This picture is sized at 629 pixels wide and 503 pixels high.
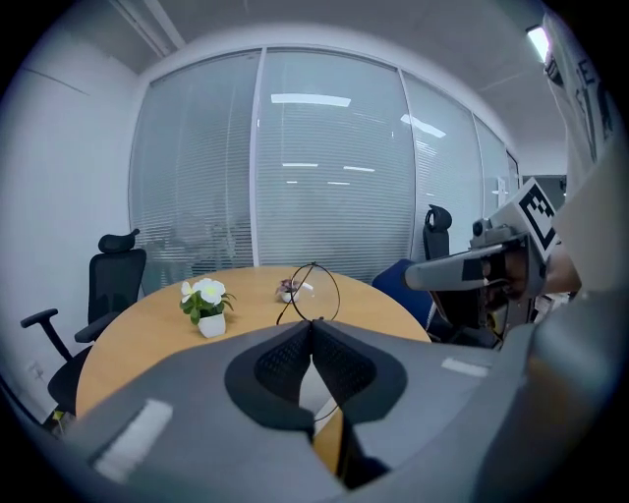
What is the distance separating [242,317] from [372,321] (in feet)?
1.269

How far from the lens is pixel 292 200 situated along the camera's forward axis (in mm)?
852

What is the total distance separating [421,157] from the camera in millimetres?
865

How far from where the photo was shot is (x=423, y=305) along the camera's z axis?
0.551 meters

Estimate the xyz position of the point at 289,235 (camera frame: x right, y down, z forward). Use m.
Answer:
(-0.132, -0.088, 0.892)

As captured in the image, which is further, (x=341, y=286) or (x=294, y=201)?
(x=294, y=201)

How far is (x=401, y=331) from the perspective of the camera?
33.5 centimetres

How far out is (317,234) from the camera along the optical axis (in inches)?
35.86

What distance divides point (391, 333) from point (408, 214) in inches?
36.57

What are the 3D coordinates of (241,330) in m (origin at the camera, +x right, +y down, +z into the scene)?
(-0.186, 0.216, 0.345)

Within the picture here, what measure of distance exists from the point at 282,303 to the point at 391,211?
35.83 inches

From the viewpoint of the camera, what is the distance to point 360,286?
24.82 inches

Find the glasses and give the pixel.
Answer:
(314,292)

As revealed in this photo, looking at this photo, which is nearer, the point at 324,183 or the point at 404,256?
the point at 324,183

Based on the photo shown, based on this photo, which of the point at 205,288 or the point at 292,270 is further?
the point at 292,270

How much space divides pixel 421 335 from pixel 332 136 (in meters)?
1.067

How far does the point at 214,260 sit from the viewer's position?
0.867 m

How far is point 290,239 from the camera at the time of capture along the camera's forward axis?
0.898m
